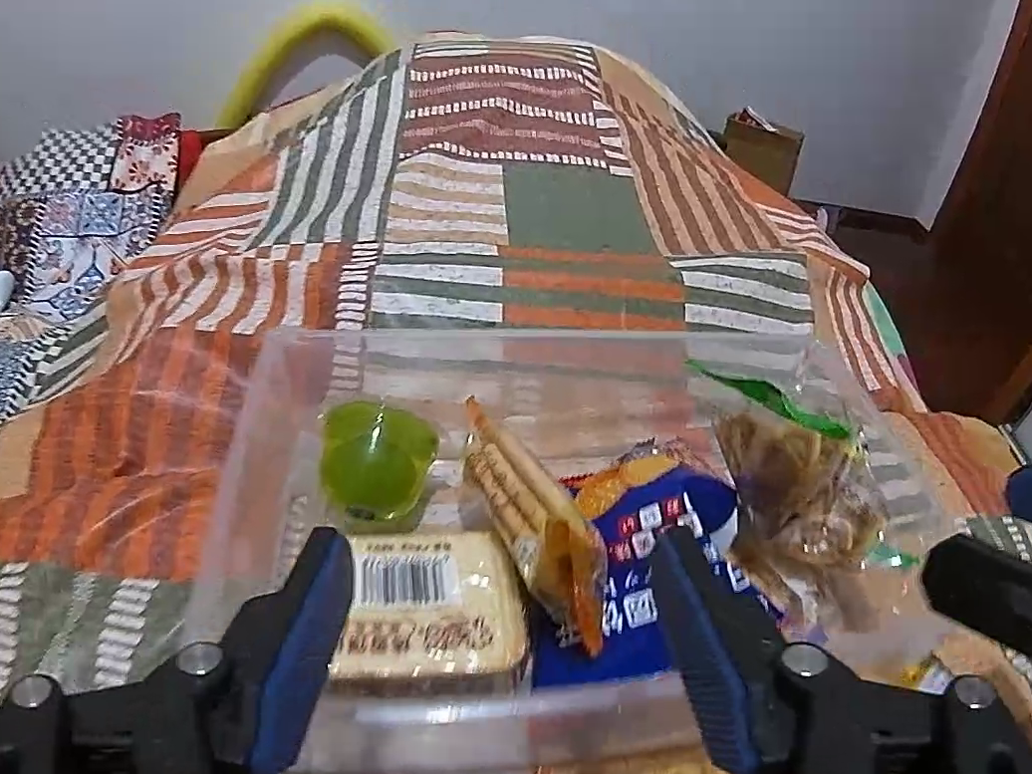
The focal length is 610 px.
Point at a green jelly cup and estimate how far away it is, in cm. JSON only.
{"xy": [378, 459], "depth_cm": 23.2}
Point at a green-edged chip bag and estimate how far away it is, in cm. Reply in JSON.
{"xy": [789, 479], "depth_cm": 20.0}
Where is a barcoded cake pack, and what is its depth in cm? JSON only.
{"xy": [420, 619], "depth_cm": 17.9}
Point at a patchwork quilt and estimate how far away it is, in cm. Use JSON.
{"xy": [505, 220], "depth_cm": 42.4}
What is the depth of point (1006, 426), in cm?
108.6
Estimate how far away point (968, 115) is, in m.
1.563
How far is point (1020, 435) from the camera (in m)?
1.052
